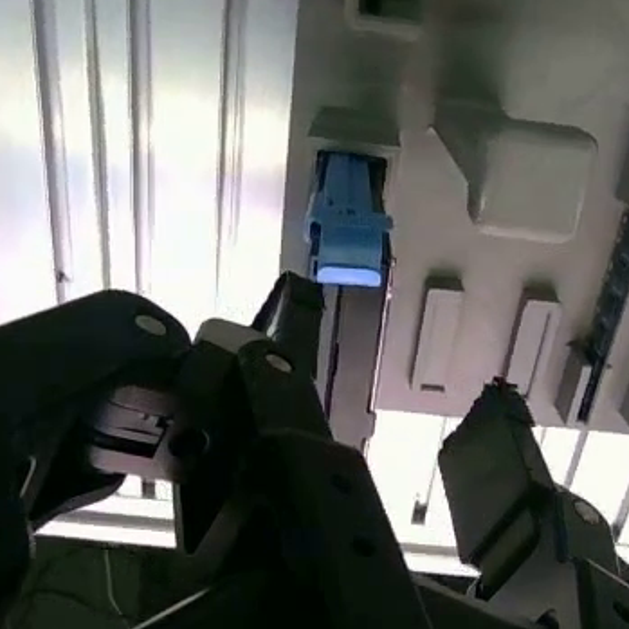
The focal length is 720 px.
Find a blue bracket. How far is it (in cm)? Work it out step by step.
Pixel: (346, 222)
Endpoints: (307, 217), (392, 221)
Size in pixels = √((392 - 307)² + (221 - 217)²) = 85 px
True size ≈ 2.5 cm
Depth = focal length × true size / size in pixels = 720 × 2.5 / 85 = 21.2 cm
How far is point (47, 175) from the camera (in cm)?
33.0
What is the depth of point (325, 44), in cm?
29.6
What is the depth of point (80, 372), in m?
0.089
